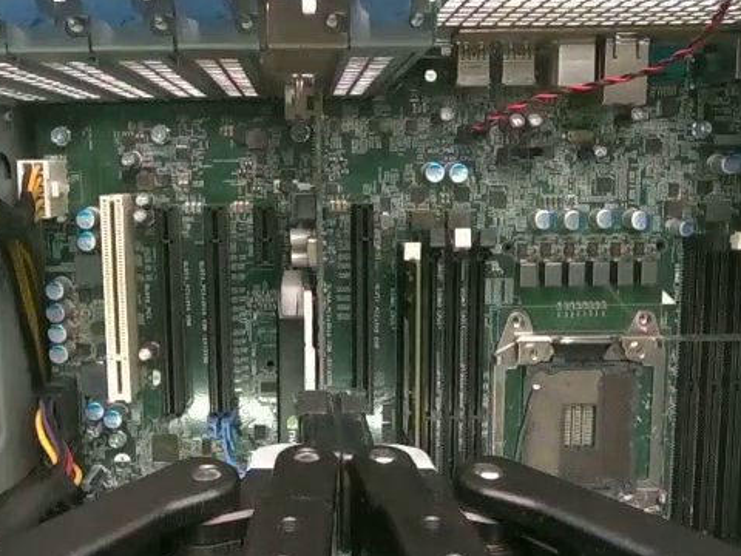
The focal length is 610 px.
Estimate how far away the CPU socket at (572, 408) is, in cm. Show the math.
Physical size ≈ 7.7 cm
Edge pixels: (493, 406), (665, 411)
Apparent size = √((665 - 493)² + (411 - 406)²) = 172 px
Depth = focal length · physical size / apparent size = 610 · 7.7 / 172 = 27.3 cm
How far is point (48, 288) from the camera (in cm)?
25.2
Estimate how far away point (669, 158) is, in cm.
25.7
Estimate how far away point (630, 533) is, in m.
0.085
